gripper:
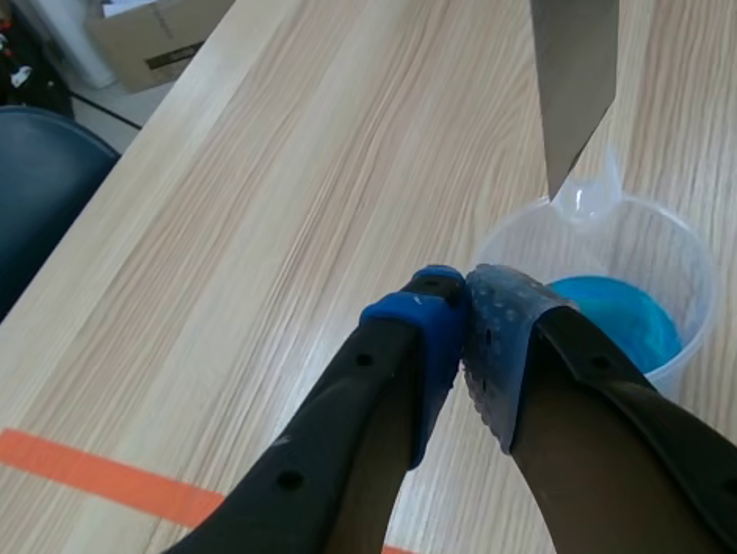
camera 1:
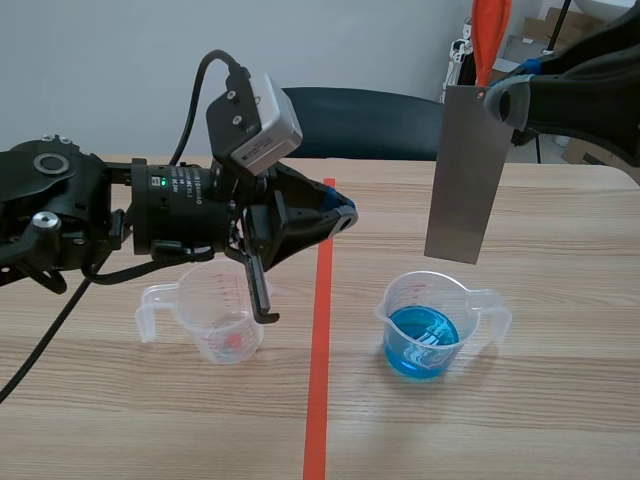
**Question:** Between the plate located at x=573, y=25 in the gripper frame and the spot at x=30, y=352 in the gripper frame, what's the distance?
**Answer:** Approximately 15.5 inches.

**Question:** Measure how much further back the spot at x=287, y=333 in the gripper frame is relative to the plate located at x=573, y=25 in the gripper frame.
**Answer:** Approximately 7.6 inches.

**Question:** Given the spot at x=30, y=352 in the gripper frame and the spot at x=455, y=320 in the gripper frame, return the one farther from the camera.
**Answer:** The spot at x=30, y=352 in the gripper frame.

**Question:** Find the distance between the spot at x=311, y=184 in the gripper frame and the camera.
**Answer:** Approximately 17.4 inches.

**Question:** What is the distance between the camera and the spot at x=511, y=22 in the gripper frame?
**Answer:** Approximately 19.2 inches.

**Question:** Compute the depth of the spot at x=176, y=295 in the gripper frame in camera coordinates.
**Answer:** Approximately 16.3 inches.

